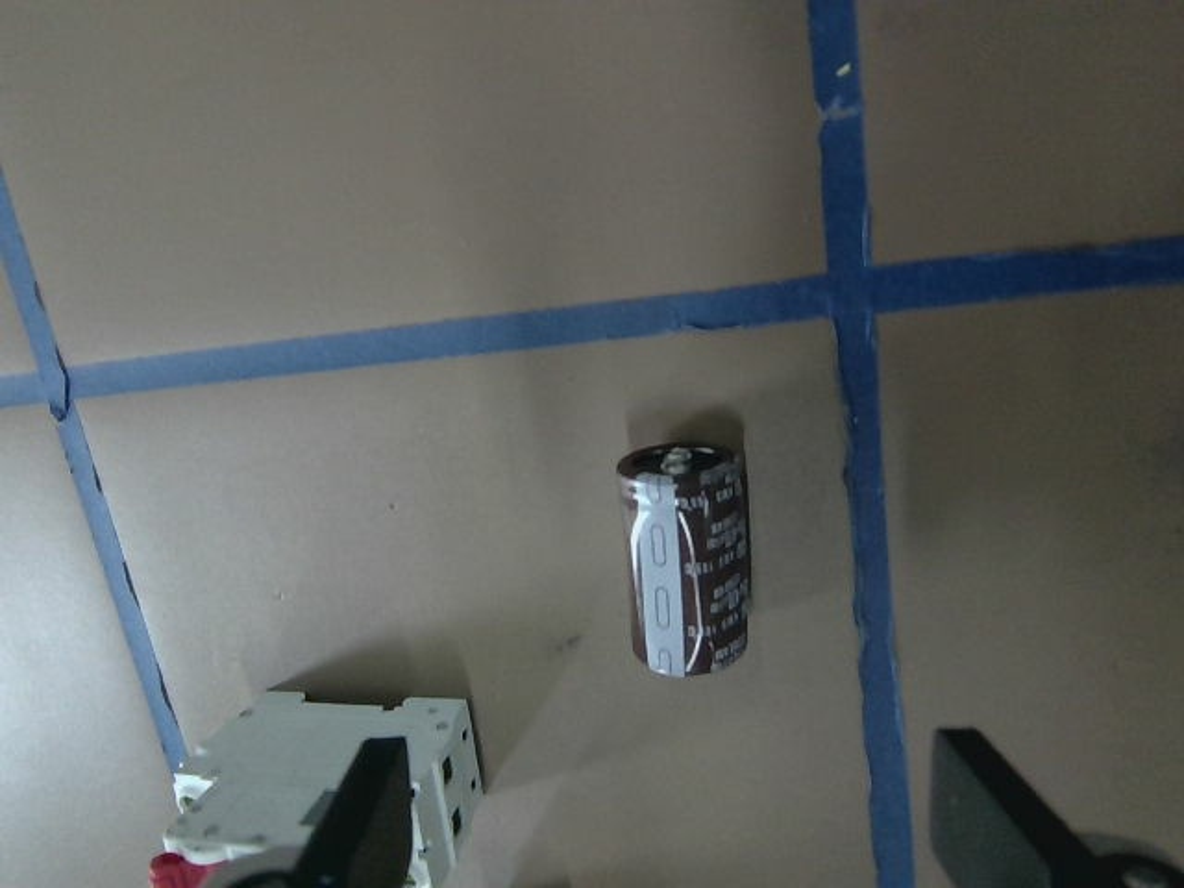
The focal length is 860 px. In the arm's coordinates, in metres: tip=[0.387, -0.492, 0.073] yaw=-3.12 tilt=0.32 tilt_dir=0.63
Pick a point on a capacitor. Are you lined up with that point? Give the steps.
Capacitor: pixel (685, 494)
Where the gripper would land: (699, 636)
Offset right in the image ~ -0.004 m
Offset up in the image ~ 0.035 m
Image right, in the arm's axes = (cos(yaw), sin(yaw)) = (cos(-3.12), sin(-3.12)) = (-1.000, -0.022)
Image up, in the arm's axes = (-sin(yaw), cos(yaw)) = (0.022, -1.000)
Move = offset right * image right + offset up * image up = -0.004 * (-1.000, -0.022) + 0.035 * (0.022, -1.000) = (0.005, -0.035) m
New position = tip + move = (0.387, -0.492) + (0.005, -0.035) = (0.392, -0.527) m
Distance to move = sqrt(0.005**2 + (-0.035)**2) = 0.035 m
Lined up (within 0.02 m)? 0.035 >= 0.02, so no
